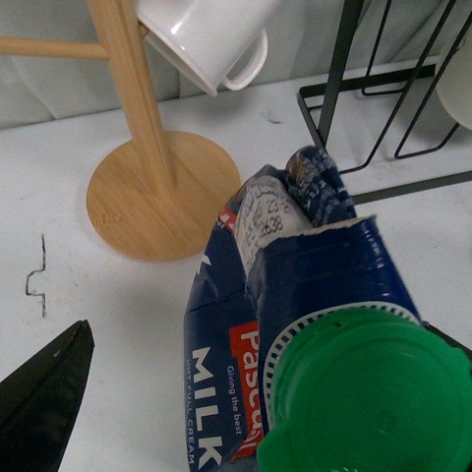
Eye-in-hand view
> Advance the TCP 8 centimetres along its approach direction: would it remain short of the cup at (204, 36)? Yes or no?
yes
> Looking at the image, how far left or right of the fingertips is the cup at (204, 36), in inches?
0.5 inches to the left
